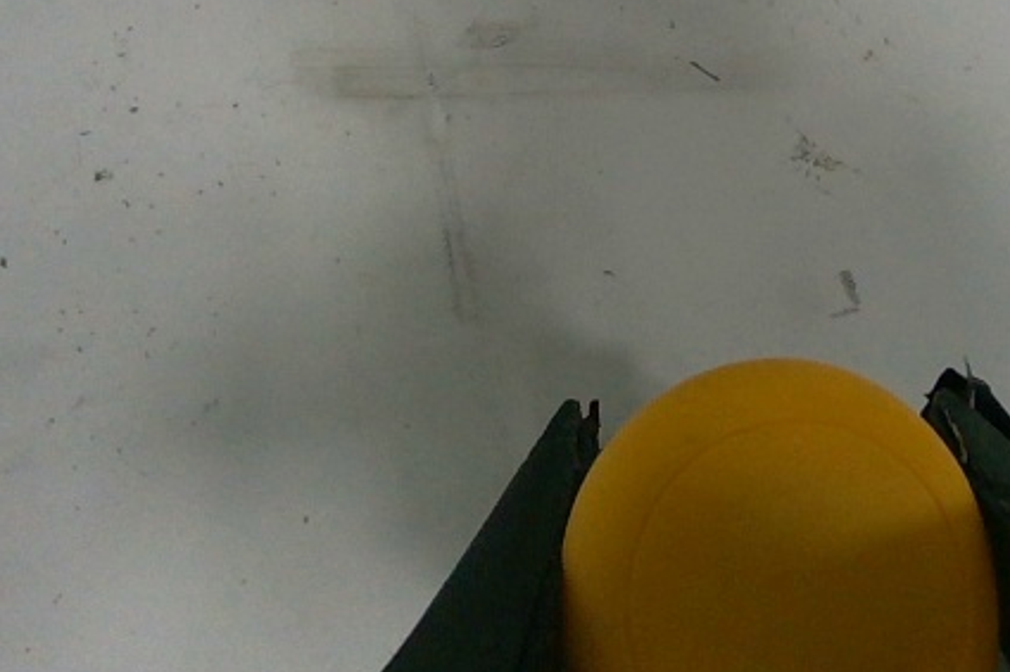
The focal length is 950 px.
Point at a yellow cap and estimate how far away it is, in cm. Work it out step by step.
Location: (780, 587)
Edge pixels: (564, 560), (989, 560)
Apparent size = 989 - 564 = 425 px
Real size ≈ 3.5 cm
Depth = focal length × real size / apparent size = 950 × 3.5 / 425 = 7.8 cm
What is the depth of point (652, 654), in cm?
7.3
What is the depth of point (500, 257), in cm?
16.1
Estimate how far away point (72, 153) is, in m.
0.15
